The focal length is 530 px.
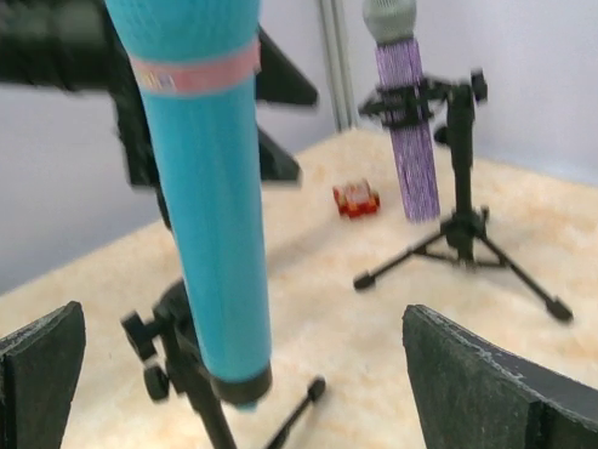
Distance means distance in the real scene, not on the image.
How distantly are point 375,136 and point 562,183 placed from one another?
0.326 metres

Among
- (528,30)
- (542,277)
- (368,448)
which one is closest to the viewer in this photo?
(368,448)

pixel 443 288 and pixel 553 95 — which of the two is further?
pixel 553 95

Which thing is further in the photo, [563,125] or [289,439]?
[563,125]

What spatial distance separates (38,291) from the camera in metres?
0.677

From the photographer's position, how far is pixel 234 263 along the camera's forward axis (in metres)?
0.190

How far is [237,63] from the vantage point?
5.96 inches

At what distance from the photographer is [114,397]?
1.591ft

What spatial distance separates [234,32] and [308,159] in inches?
29.43

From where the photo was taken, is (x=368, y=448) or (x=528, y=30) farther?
(x=528, y=30)

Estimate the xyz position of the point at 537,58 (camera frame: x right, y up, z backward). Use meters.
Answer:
(0.298, 0.207, -0.688)

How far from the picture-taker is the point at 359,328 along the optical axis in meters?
0.513

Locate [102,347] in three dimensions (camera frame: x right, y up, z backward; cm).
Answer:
(-21.5, -13.4, -55.3)

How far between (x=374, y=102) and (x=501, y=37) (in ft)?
0.950

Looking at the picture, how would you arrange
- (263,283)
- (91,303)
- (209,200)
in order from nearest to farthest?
1. (209,200)
2. (263,283)
3. (91,303)

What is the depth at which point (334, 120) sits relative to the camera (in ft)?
3.319

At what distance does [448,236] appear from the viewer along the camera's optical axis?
517 mm

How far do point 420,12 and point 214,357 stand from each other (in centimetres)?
71.5

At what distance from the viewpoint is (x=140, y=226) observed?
834mm

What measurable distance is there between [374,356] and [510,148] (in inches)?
17.47

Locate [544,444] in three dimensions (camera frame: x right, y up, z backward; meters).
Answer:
(0.037, -0.033, -0.080)

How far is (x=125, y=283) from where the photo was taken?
0.654 metres

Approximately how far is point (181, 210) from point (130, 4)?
0.067 meters
